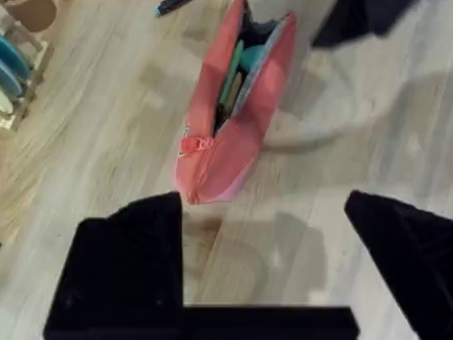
Operator: Please work out how wide the bag at 220,147 is. Roughly is fine. Don't use digits.
Robot: nine centimetres
Operator: What is the maximum extent of the bag at 220,147? Roughly is fine. Don't use digits.
Robot: twenty-two centimetres
Operator: Give the depth of the bag at 220,147 relative to the camera. Roughly is fine. Don't use digits.
Robot: thirty-six centimetres
